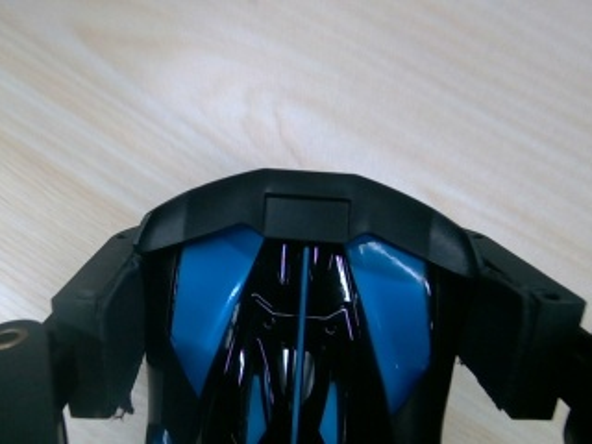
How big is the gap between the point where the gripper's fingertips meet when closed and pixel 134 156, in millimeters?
79

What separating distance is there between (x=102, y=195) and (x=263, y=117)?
0.071 meters

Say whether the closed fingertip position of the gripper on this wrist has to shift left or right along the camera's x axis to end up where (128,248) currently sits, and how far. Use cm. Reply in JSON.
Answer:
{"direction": "left", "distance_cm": 3.1}

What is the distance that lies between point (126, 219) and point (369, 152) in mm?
100

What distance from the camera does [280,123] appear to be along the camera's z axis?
16.6 cm

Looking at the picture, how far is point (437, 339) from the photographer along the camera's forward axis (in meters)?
0.075

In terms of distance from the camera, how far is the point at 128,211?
0.145 m

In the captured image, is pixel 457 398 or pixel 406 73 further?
pixel 406 73

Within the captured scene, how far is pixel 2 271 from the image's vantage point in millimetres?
131

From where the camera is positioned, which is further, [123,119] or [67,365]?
[123,119]

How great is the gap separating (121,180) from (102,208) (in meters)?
0.013

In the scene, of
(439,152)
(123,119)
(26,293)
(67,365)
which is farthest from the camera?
(439,152)

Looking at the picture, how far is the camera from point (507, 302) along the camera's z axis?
0.071 metres

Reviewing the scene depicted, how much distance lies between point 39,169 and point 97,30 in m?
0.066

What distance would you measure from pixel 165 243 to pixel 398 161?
0.122m

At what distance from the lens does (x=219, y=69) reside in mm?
168

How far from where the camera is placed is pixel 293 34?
7.06 inches

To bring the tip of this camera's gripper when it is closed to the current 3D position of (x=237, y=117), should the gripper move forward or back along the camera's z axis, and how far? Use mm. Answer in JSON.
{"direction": "forward", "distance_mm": 51}

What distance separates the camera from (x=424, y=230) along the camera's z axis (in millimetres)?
77

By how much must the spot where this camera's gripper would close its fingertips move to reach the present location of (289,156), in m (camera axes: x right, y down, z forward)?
(-0.001, -0.033, 0.050)

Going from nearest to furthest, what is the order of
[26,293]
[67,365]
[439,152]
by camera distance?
[67,365]
[26,293]
[439,152]

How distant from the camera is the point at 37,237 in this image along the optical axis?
13.6 cm

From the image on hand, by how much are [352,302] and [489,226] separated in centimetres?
11.8

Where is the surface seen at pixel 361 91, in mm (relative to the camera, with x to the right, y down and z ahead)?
(28, -56, 177)

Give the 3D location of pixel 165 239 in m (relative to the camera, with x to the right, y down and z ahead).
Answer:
(-0.024, 0.003, 0.073)

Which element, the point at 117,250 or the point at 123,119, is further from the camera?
the point at 123,119

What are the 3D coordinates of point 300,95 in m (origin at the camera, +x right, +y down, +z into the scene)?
(0.002, -0.054, 0.171)
